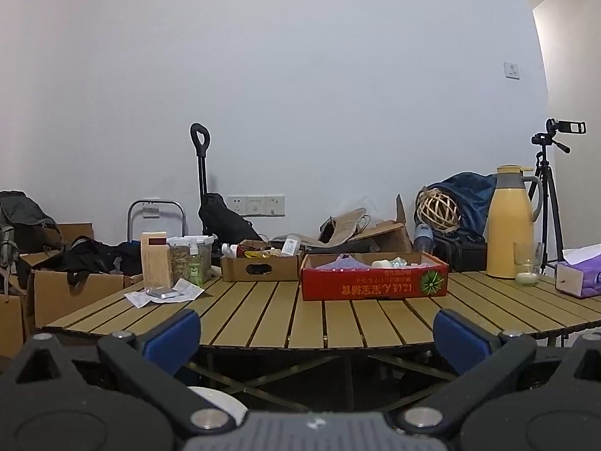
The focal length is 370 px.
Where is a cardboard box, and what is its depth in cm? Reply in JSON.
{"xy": [374, 283], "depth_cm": 76.3}
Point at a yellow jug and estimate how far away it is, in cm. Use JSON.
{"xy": [510, 217], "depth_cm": 87.1}
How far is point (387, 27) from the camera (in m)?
1.534
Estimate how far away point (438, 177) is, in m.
1.566
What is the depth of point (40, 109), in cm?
148.7
